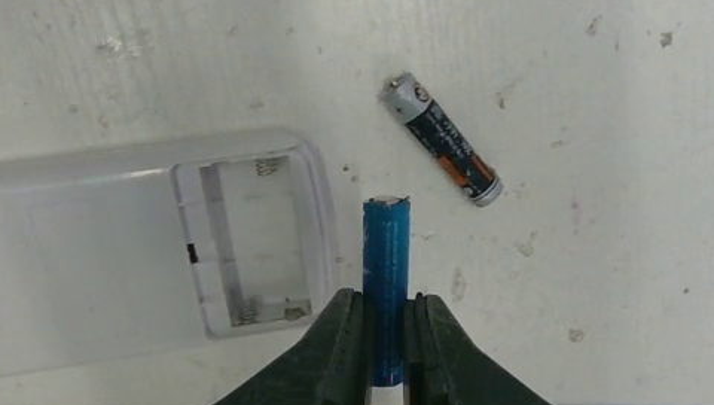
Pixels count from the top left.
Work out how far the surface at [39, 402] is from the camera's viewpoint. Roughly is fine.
Maybe 0.19 metres.

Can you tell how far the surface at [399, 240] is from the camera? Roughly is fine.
Roughly 0.14 metres from the viewpoint.

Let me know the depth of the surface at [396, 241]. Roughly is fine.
Roughly 0.14 metres.

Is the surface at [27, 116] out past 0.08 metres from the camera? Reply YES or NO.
YES

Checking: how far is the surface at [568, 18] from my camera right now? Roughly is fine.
0.17 metres or so.

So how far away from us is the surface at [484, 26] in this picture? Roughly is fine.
0.17 metres.

